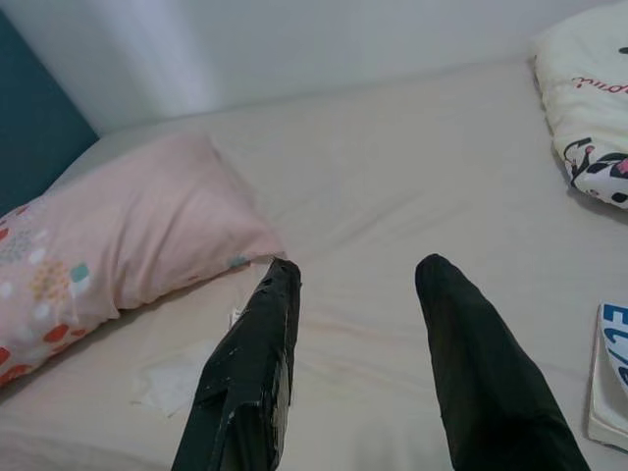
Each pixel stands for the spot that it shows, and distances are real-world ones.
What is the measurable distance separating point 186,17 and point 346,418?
3.191 feet

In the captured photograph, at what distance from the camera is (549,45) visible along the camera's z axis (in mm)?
753

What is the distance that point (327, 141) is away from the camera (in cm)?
85.5

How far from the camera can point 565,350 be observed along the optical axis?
414 millimetres

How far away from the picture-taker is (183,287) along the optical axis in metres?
0.631

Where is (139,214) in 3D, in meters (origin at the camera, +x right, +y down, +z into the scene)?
(-0.259, -0.028, 0.576)

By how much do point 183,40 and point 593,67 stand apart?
901 millimetres

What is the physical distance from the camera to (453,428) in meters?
0.076

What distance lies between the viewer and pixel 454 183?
65.6 centimetres

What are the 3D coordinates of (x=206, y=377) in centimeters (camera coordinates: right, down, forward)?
(-1.9, 2.4, 6.6)

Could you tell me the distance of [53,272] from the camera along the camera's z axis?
1.816ft

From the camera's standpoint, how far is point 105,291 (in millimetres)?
567

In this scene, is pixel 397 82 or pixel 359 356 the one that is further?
pixel 397 82

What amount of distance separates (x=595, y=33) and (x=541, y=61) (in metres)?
0.093

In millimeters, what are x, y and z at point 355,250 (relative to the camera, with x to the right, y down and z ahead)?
(56, 26, 614)

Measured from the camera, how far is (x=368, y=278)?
568 mm

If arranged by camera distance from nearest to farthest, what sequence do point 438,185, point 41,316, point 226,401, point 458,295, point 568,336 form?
point 226,401 < point 458,295 < point 568,336 < point 41,316 < point 438,185

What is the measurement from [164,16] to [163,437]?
949mm

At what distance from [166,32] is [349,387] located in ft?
3.209

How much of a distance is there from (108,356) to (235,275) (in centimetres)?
22.6

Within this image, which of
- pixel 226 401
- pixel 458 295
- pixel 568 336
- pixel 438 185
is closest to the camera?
pixel 226 401

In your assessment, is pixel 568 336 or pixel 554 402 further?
pixel 568 336

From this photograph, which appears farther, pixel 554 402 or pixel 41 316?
pixel 41 316
